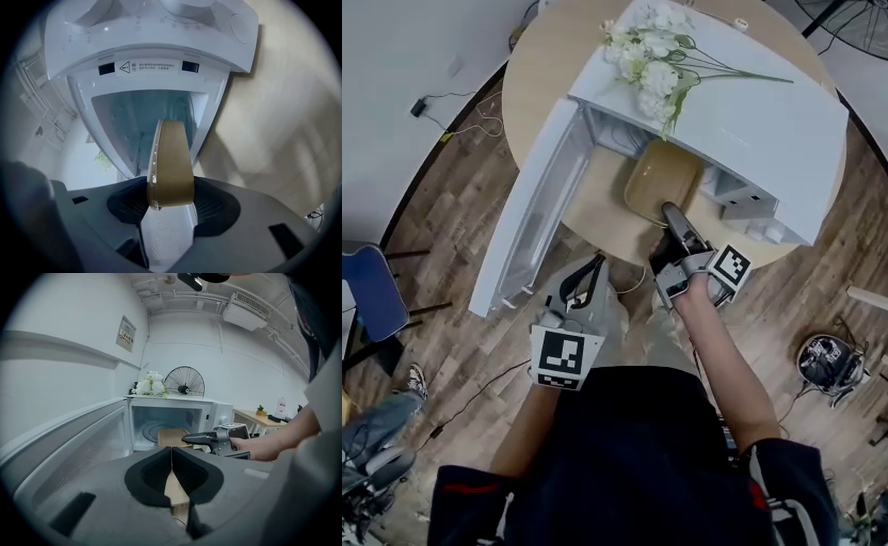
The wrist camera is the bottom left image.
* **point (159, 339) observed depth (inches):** 60.1
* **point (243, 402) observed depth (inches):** 64.3
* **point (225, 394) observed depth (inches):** 65.5
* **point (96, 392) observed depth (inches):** 32.9
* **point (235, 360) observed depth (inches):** 56.7
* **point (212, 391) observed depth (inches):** 66.3
